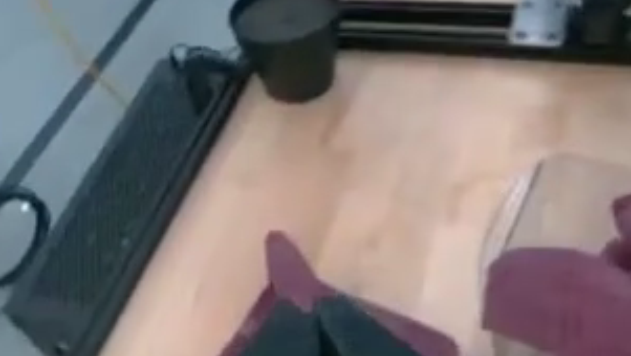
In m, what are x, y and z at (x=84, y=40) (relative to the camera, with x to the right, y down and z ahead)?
(-0.899, -0.534, 2.571)

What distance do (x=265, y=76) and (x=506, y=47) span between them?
0.262 meters

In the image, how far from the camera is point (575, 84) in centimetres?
72.2

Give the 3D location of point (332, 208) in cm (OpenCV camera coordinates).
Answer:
(1.4, 3.0, 66.2)

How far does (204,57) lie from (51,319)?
0.455 metres

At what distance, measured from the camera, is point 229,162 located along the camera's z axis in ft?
2.384

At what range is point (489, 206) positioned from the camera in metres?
0.636

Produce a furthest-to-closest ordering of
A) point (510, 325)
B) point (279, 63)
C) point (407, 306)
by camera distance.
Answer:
point (279, 63) > point (407, 306) > point (510, 325)

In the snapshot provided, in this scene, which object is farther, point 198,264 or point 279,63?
point 279,63

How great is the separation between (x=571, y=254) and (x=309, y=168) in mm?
337

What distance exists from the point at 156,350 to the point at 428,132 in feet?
1.134

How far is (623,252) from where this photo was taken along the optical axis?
1.421ft

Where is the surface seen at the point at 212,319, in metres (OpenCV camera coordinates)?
(-0.093, 0.126, 0.597)

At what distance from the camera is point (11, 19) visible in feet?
9.135

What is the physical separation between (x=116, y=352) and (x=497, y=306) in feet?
1.111

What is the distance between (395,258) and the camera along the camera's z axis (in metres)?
0.613

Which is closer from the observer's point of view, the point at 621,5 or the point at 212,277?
the point at 621,5

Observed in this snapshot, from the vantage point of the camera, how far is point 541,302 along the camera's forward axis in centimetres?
41.0

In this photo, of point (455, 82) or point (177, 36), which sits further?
point (177, 36)

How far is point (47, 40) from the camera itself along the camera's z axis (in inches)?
103.11

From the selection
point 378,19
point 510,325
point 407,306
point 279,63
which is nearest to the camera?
point 510,325

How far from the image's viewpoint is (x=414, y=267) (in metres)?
0.603

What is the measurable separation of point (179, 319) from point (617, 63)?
0.512m
